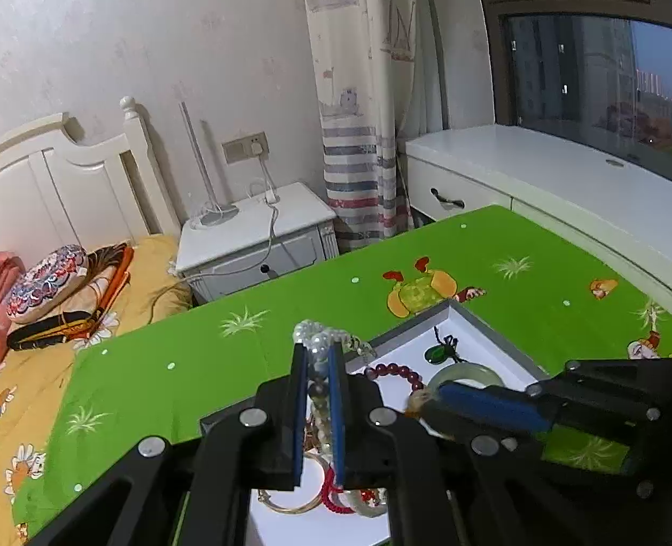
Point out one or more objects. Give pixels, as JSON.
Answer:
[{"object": "pearl strand", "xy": [320, 341]}]

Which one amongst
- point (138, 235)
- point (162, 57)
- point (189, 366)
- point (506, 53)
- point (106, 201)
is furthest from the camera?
point (138, 235)

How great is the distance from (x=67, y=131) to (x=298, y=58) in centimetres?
97.7

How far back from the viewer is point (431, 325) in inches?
13.93

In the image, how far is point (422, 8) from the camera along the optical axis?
674mm

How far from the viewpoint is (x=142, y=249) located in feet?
3.528

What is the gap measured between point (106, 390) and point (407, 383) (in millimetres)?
384

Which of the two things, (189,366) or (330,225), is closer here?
(189,366)

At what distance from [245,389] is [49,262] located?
1.015 meters

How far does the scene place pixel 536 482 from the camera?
0.052 meters

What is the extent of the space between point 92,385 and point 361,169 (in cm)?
94.5

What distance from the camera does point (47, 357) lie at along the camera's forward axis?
66.9 cm

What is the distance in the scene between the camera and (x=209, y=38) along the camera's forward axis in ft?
3.073

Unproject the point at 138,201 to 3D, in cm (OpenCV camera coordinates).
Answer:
(-78.1, -28.7, 111.7)

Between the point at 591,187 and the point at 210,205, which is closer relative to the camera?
the point at 591,187

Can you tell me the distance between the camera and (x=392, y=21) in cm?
64.5

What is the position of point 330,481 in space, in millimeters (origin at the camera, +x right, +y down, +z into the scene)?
(-2, 169, 229)

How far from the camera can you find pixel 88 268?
92.9cm
